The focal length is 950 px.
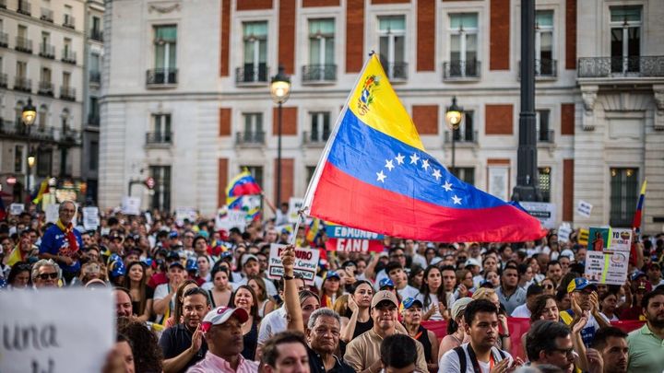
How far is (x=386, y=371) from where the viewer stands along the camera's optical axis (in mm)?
6566

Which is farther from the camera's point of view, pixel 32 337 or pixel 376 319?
pixel 376 319

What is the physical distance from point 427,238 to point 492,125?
99.8 feet

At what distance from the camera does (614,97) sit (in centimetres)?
3803

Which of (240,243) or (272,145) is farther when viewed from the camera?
(272,145)

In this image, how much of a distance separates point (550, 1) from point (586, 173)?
720 centimetres

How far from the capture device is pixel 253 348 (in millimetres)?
8523

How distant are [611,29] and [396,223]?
3121cm

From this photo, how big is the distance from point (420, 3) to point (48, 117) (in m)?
42.3

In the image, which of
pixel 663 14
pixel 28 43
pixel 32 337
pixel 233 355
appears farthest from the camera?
pixel 28 43

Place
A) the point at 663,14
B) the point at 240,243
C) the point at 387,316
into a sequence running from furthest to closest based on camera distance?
the point at 663,14 > the point at 240,243 > the point at 387,316

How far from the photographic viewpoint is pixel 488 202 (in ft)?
34.3

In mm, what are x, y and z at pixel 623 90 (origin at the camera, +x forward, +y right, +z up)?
(37875, 11648, 3827)

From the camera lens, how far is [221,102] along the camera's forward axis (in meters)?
42.5

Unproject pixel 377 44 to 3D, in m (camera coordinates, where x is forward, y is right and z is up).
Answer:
(41.12, 1.98, 6.15)

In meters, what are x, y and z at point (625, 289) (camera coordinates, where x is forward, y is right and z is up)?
(14.09, 4.36, -1.53)

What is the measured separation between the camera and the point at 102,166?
44.8m

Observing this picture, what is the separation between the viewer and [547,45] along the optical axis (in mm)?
39188

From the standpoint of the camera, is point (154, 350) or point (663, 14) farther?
point (663, 14)

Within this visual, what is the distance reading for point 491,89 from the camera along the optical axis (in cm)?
3959

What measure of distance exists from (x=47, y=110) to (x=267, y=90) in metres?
37.4

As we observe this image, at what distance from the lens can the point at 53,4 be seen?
7425 cm

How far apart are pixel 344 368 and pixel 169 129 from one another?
37.0 m
